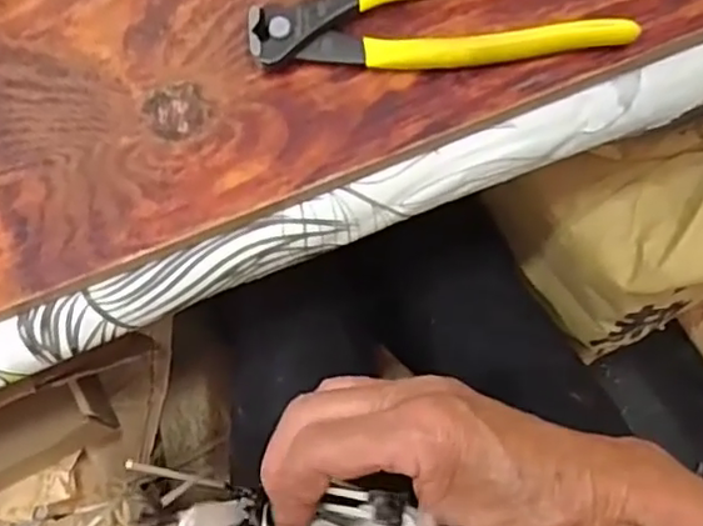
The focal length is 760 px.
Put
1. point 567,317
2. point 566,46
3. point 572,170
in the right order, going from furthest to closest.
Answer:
1. point 567,317
2. point 572,170
3. point 566,46

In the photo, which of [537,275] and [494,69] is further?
[537,275]

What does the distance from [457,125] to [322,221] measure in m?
0.08

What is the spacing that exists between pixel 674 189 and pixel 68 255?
1.268ft

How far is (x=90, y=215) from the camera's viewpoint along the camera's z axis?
13.82 inches

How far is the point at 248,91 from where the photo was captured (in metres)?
0.36

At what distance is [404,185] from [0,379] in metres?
0.22

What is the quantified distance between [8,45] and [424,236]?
1.139 feet

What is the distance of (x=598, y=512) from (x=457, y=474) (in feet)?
0.18

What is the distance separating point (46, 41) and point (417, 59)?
0.589 ft

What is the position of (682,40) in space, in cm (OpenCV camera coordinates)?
(14.8, -9.9, 34.8)

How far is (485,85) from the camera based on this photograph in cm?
34.7

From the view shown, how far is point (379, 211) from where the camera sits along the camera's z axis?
14.38 inches

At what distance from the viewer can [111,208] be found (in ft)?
1.15

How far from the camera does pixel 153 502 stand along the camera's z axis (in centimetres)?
75.8

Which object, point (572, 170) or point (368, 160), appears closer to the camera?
point (368, 160)

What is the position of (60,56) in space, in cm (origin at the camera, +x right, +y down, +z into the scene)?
(-13.9, -9.8, 37.1)

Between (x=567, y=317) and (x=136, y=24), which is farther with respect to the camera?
(x=567, y=317)

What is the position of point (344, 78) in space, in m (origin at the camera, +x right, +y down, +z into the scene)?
(-0.003, -0.084, 0.354)

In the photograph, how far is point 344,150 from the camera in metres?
0.35

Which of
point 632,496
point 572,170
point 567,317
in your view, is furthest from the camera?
point 567,317

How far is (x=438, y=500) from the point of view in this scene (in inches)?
10.77

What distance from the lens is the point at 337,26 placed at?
0.35 m
